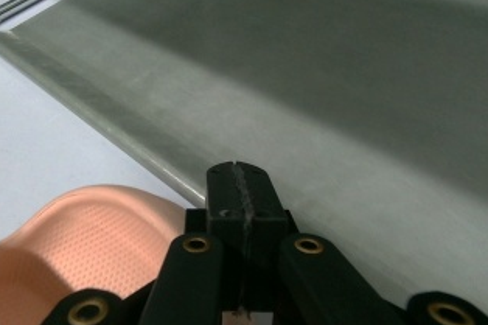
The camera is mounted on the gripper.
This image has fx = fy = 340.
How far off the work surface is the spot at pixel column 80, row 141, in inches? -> 0.0
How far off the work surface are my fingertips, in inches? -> 1.5
